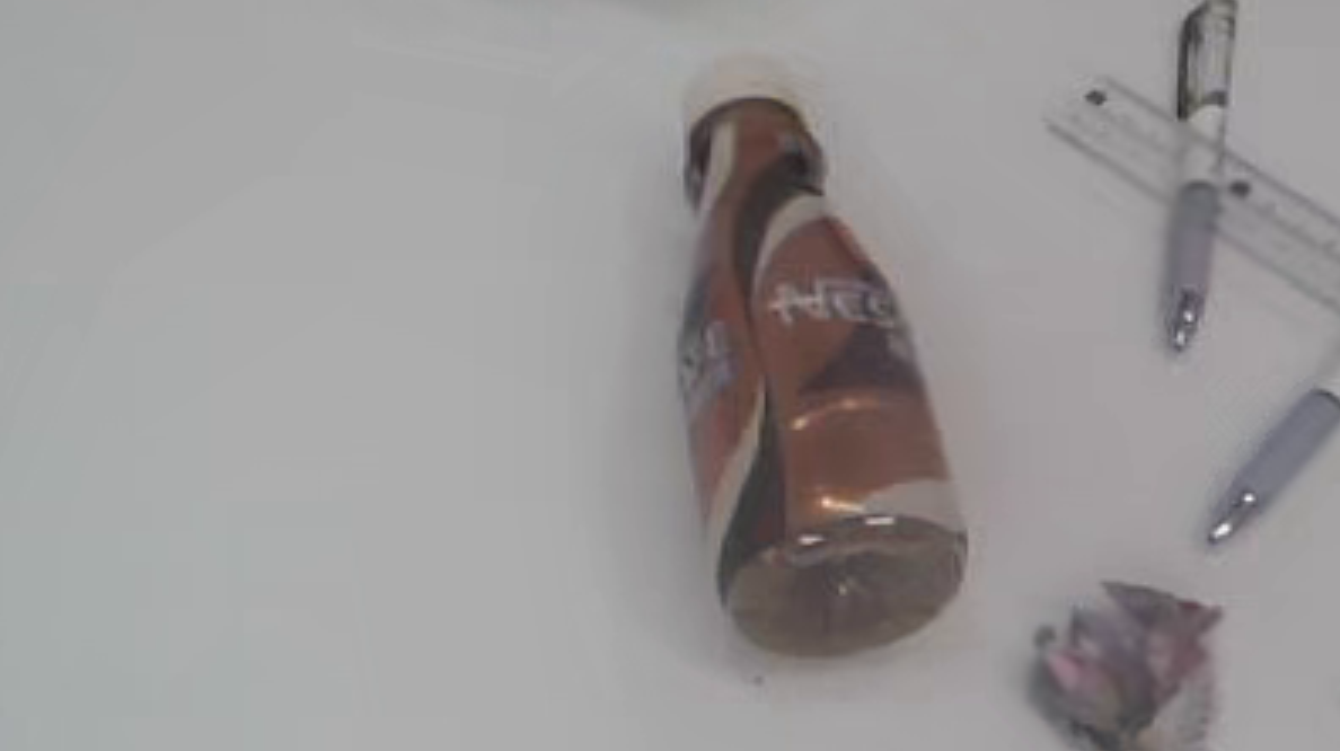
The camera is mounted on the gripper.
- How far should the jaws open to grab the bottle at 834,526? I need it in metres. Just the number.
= 0.053
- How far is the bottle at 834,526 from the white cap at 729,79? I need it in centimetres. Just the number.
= 15.2
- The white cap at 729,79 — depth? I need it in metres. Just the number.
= 0.437
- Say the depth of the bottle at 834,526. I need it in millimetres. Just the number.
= 349
